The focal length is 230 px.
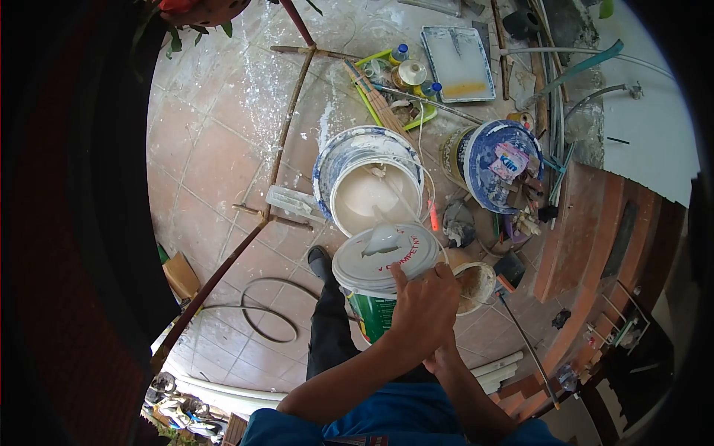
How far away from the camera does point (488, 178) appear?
1.968ft

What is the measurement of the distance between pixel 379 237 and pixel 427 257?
0.104m

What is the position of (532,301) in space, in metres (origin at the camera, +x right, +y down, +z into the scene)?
(1.327, 0.534, 1.289)

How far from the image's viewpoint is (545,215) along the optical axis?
0.992 meters

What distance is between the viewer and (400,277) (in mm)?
292

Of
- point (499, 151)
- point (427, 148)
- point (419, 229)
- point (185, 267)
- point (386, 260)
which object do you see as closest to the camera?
point (386, 260)

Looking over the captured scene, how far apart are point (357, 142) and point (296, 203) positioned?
1.510 ft

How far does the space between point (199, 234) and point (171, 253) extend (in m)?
0.297

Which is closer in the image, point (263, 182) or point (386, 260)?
point (386, 260)

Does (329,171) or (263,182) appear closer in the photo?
(329,171)

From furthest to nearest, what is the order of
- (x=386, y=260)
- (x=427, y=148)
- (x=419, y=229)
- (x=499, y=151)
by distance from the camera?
1. (x=427, y=148)
2. (x=499, y=151)
3. (x=419, y=229)
4. (x=386, y=260)

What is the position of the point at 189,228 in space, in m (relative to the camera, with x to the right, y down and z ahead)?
(-0.945, -0.011, 1.033)

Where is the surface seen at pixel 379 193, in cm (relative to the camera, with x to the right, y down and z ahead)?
(5.8, -9.8, 60.4)

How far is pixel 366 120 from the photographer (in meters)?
0.855

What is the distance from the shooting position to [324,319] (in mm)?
729

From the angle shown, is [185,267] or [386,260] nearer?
[386,260]

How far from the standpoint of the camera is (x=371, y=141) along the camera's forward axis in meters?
0.573

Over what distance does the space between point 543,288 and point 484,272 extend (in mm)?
689

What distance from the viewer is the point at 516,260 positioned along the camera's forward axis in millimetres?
1121

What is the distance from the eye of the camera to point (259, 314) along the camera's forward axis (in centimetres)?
126.8

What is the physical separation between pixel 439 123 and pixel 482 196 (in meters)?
0.440

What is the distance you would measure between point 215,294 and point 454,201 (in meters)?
1.485

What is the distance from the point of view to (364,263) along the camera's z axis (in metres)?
0.356
